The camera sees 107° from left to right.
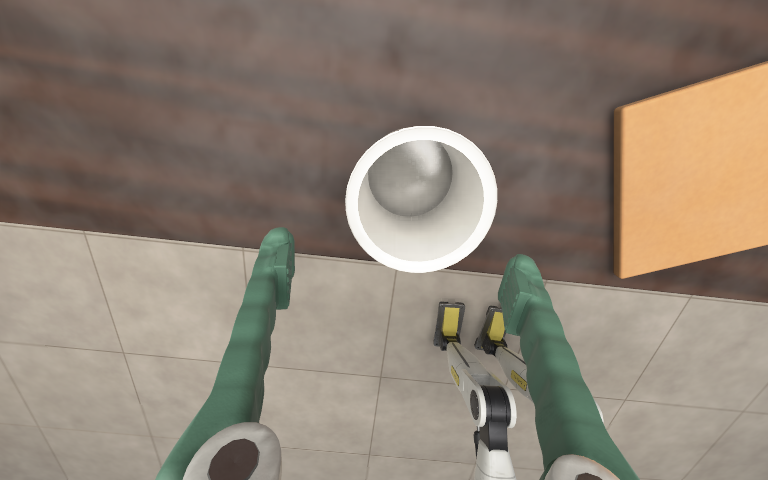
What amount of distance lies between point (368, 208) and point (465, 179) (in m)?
0.073

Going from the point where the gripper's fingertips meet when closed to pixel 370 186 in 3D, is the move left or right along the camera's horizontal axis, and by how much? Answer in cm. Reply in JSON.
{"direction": "left", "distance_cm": 2.1}

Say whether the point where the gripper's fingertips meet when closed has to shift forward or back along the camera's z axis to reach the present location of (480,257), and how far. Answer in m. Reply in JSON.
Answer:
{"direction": "forward", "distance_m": 0.110}

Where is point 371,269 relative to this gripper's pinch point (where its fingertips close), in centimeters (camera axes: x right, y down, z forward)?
(-5.9, 10.2, 96.1)

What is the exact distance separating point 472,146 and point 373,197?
0.117m

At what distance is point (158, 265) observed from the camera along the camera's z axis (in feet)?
3.756

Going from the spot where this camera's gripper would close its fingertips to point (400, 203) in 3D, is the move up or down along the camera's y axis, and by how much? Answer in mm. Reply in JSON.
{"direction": "up", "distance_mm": 48}

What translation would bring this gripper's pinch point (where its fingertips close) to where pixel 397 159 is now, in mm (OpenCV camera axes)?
(2, -84, 70)

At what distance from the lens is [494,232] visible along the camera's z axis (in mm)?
275

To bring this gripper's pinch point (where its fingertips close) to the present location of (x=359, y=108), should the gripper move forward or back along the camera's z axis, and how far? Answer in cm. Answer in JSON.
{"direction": "forward", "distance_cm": 5.8}

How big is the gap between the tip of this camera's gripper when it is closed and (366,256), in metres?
0.114

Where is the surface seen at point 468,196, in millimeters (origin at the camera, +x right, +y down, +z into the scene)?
(59, -30, 200)

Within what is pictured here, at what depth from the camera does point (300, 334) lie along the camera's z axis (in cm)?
127.2

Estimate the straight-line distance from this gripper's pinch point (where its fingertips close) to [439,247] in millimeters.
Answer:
36

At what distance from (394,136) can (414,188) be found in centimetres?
10.6

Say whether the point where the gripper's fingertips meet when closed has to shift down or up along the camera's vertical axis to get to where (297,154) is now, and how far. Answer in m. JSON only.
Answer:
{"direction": "up", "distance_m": 0.089}

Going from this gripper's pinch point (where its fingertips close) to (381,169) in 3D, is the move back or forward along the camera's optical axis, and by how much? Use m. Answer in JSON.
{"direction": "forward", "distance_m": 0.074}

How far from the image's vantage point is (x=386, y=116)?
236 millimetres

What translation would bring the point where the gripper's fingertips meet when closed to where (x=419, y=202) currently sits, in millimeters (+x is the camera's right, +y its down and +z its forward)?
(23, -49, 85)

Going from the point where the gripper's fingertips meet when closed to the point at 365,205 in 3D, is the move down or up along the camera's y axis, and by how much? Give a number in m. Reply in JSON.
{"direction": "up", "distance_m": 0.040}
